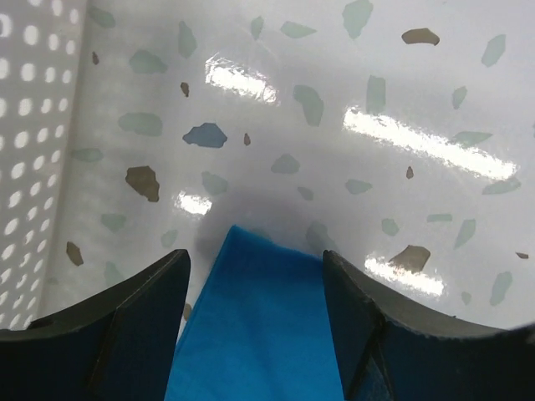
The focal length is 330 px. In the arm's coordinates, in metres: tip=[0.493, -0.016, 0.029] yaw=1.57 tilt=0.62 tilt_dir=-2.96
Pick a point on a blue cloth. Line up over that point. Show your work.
Blue cloth: at (255, 342)
Going straight down, the gripper lands at: (258, 249)
Offset right in the picture ≈ -0.003 m
Offset up in the picture ≈ -0.054 m
Picture right, in the arm's axes = (cos(yaw), sin(yaw)) = (cos(1.57), sin(1.57)) = (0.001, 1.000)
Picture up, in the arm's axes = (-sin(yaw), cos(yaw)) = (-1.000, 0.001)
Move = offset right × picture right + offset up × picture up = -0.003 × (0.001, 1.000) + (-0.054) × (-1.000, 0.001) = (0.054, -0.003) m
New position = tip + move = (0.493, -0.016) + (0.054, -0.003) = (0.547, -0.019) m
Length of the move = √(0.054² + (-0.003)²) = 0.054 m
Lined up before the move (within 0.02 m)? 0.054 ≥ 0.02, so no
